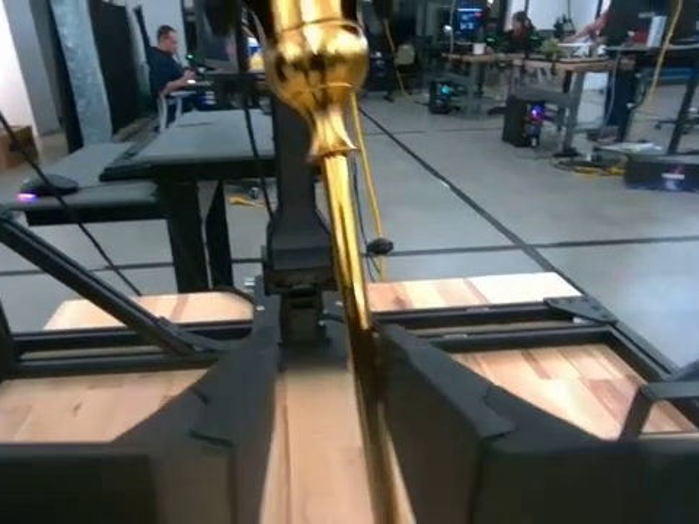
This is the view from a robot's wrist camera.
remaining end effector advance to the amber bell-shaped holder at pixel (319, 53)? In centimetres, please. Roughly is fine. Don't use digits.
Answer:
one centimetre
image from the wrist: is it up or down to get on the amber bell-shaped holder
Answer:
up
